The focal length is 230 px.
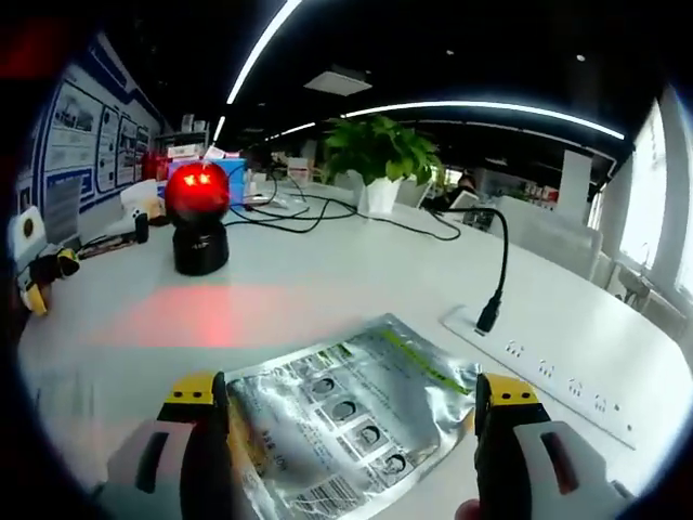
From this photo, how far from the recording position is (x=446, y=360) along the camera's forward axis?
0.541 feet

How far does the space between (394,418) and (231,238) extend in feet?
1.23

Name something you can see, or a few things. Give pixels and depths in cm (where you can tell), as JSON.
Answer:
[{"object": "round-headed scanner", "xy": [199, 217], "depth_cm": 21.5}, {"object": "black cable", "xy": [489, 312]}, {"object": "white power strip", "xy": [563, 374]}, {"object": "white worktop", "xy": [325, 293], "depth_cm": 24.4}, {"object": "silver foil sheet pack", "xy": [347, 417], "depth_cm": 11.1}, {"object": "potted plant", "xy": [379, 163], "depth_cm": 57.9}]

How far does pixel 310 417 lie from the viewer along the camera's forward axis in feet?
0.35

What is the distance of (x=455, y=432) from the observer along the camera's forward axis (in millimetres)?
105

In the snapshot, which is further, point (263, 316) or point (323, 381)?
point (263, 316)

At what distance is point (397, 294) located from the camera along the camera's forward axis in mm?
259

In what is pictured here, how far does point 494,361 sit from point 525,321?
0.355 feet

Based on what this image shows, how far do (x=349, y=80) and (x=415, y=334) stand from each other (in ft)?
13.51

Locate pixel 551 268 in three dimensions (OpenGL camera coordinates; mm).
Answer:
(512, -3, -460)

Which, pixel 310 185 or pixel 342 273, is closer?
pixel 342 273

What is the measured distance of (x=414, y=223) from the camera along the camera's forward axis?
0.63m

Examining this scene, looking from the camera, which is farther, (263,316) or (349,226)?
(349,226)

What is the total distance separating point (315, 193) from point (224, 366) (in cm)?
94.4

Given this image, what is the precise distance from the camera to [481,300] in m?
0.27

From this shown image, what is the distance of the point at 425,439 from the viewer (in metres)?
0.10

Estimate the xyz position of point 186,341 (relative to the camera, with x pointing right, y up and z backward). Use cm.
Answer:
(-14.1, -6.1, -14.0)

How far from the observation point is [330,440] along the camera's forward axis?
9.6 centimetres
